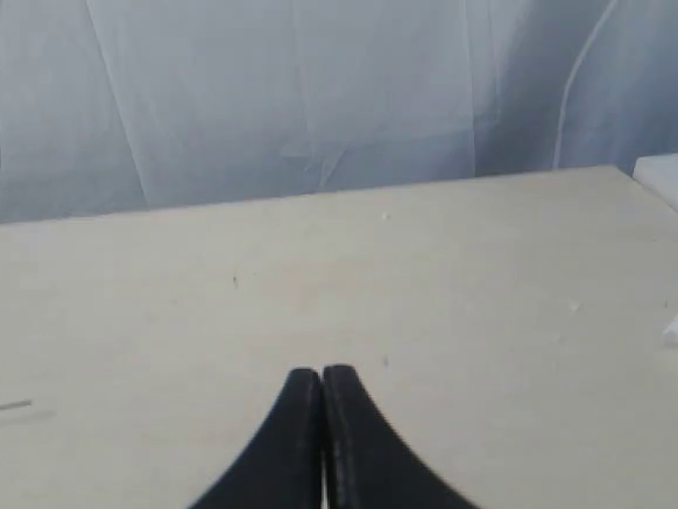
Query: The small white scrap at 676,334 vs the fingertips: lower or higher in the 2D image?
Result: The small white scrap at 676,334 is higher in the 2D image.
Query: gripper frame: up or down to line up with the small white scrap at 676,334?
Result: The gripper should go down.
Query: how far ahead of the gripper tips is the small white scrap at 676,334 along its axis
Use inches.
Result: Approximately 10.4 inches.
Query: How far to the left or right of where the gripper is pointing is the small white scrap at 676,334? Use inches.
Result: Best guess: 10.2 inches right.
